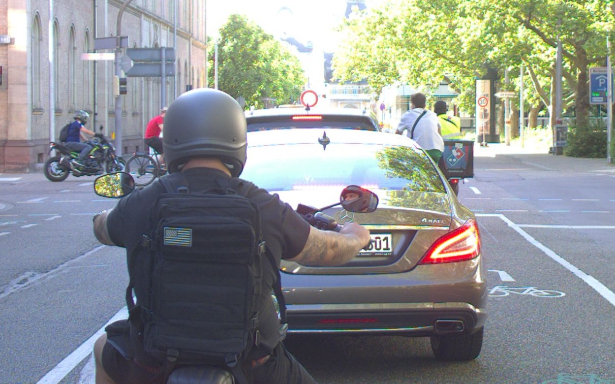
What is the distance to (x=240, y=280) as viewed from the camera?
4.93m

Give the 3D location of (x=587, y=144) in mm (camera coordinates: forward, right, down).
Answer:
(70832, 11443, -1932)

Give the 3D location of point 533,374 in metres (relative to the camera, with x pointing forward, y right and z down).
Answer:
(10.33, 1.34, 1.07)

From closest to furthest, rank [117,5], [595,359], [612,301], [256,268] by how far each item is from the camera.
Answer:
[256,268] → [595,359] → [612,301] → [117,5]

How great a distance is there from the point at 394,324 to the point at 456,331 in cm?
39

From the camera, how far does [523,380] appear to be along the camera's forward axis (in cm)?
1014

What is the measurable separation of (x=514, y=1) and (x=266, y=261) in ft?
220

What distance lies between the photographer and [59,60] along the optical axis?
51273 millimetres

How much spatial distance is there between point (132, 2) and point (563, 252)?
45.5 metres

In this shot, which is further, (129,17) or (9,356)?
(129,17)

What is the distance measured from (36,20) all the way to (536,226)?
1050 inches

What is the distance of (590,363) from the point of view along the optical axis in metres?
10.9

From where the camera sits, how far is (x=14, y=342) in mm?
12320

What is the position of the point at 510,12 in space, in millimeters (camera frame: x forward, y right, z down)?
(71939, 8430, -7398)

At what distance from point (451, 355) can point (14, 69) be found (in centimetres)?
3880

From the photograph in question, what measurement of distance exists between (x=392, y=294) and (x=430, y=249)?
35cm

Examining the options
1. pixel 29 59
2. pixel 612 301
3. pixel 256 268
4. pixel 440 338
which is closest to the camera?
pixel 256 268

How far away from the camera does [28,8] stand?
48.5m

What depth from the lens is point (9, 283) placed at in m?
16.7

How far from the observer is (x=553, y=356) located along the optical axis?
36.5 feet

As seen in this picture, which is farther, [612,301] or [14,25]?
[14,25]

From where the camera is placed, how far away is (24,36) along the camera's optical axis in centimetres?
4828
